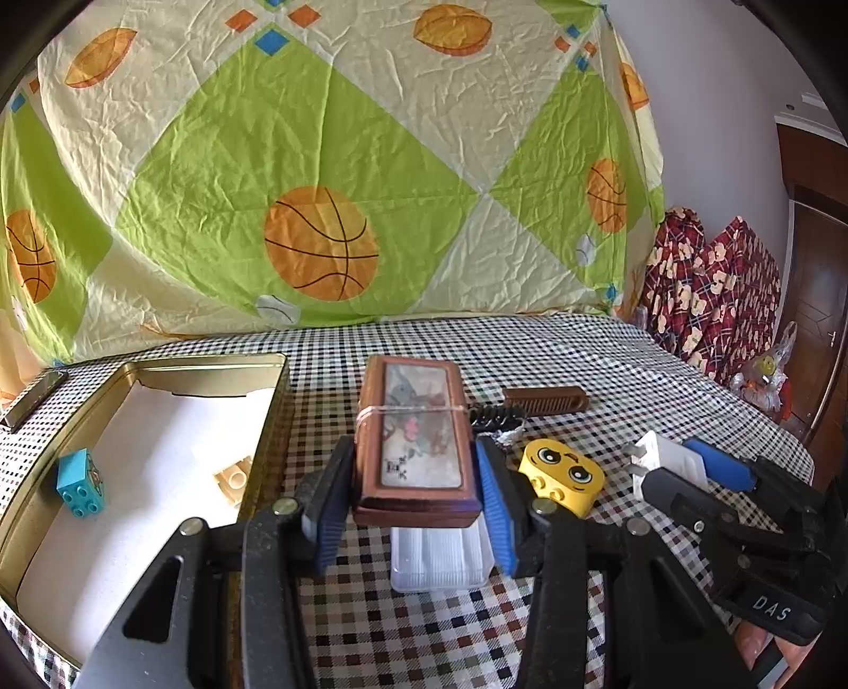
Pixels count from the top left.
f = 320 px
<question>If the camera moved only as far as the brown comb is away, would it still fall short of the yellow cube at pixel (x=561, y=475)?</question>
<answer>No.</answer>
<question>Would the right arm have the shorter reach to the yellow cube at pixel (x=561, y=475), if arms stood at the photo's left and right edges?</question>
<answer>Yes.</answer>
<question>After a horizontal flip of this frame, like a selfie preview, where would the yellow cube at pixel (x=561, y=475) appear: left or right?</question>
<answer>Left.</answer>
